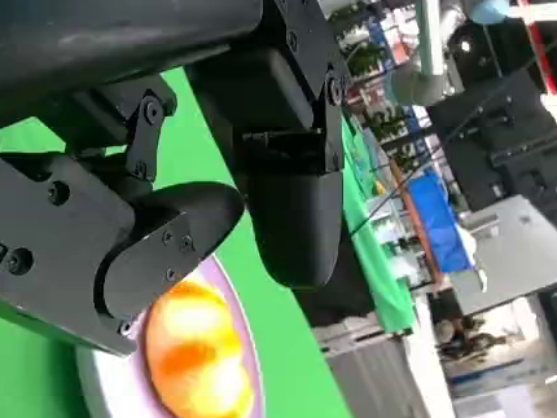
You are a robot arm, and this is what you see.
nearer of pixel (x=501, y=121) and pixel (x=38, y=407) - Pixel (x=38, y=407).
front-most of pixel (x=342, y=0), pixel (x=349, y=223) - Pixel (x=349, y=223).
measured distance pixel (x=349, y=223) to pixel (x=342, y=0) - 0.88 metres.
pixel (x=349, y=317) depth from viewpoint - 1.19 metres.
farther item, pixel (x=460, y=64) vs pixel (x=412, y=101) - Pixel (x=460, y=64).
